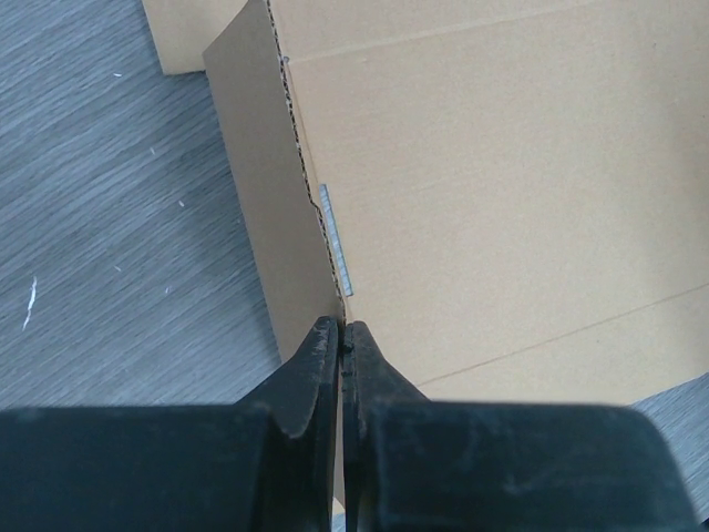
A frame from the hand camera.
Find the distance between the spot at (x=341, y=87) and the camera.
23.5 cm
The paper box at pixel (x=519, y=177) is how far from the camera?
26.4 cm
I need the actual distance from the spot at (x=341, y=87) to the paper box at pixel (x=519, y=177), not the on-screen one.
10.8 cm
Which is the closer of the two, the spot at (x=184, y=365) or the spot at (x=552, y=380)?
the spot at (x=184, y=365)
